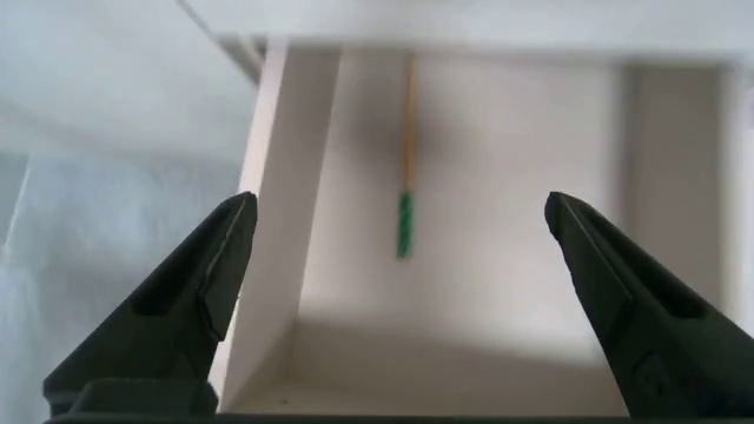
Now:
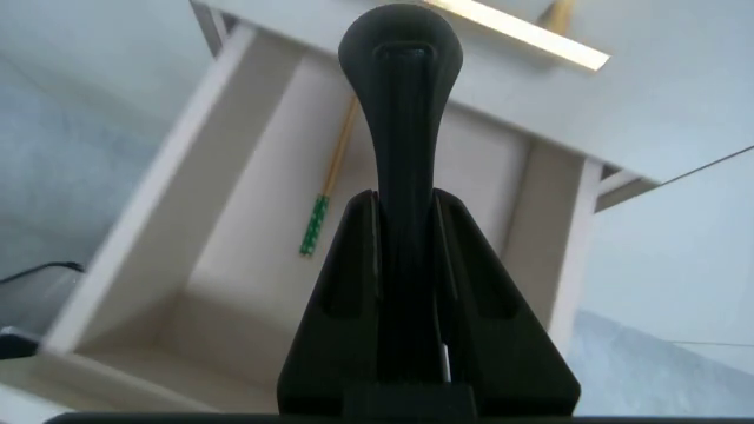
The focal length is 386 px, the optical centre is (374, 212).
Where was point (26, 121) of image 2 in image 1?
[128, 188]
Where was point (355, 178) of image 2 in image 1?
[432, 162]
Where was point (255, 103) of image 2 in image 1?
[310, 117]
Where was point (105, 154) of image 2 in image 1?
[196, 198]
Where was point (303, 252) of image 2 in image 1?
[401, 256]
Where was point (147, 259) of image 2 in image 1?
[257, 309]
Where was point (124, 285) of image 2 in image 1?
[243, 341]
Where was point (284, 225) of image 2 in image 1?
[375, 231]
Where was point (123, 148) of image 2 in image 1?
[208, 188]
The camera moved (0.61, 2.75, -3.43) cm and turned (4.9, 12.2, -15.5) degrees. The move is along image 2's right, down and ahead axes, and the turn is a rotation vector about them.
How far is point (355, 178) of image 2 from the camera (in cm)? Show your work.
Match in image 1: (432, 162)
Lens distortion: small
With the camera's turn undone = (432, 162) rotated by (-4.9, -12.2, 15.5) degrees = (357, 201)
Disparity in y = 201 − 178 = 23 px
Pixels from centre = 201 − 212 = -11 px
Depth = (focal length × move down − pixels from centre × move ahead) ÷ disparity = (386 × 2.75 − (-11) × (-3.43)) ÷ 23 = (1061.5 − 37.73) ÷ 23 = 1023.77 ÷ 23 = 44.5 cm
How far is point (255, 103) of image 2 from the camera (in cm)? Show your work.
Match in image 1: (310, 117)
Lens distortion: small
With the camera's turn undone = (310, 117) rotated by (-4.9, -12.2, 15.5) degrees = (249, 122)
Disparity in y = 122 − 103 = 19 px
Pixels from centre = 122 − 212 = -90 px
Depth = (focal length × move down − pixels from centre × move ahead) ÷ disparity = (386 × 2.75 − (-90) × (-3.43)) ÷ 19 = (1061.5 − 308.7) ÷ 19 = 752.8 ÷ 19 = 39.6 cm
